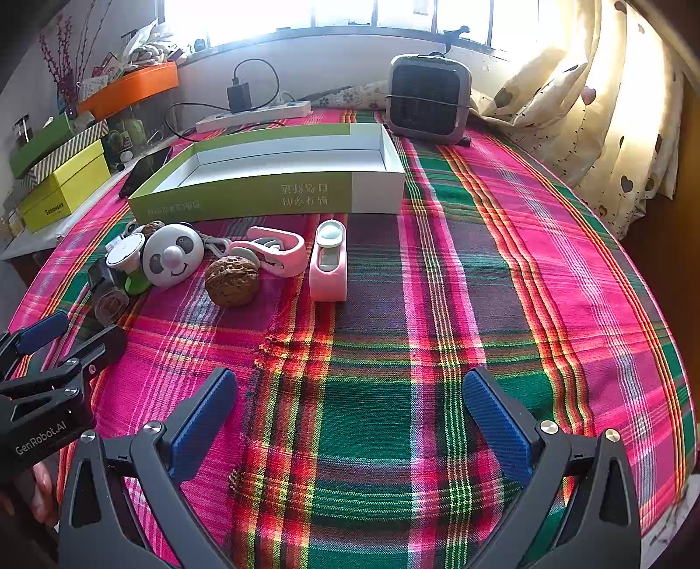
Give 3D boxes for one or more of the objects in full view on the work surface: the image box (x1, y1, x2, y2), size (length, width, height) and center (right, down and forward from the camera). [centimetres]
- pink plastic device: [309, 220, 347, 302]; [4.4, 1.8, 2.2]; [-1.0, -1.1, 14.7] cm

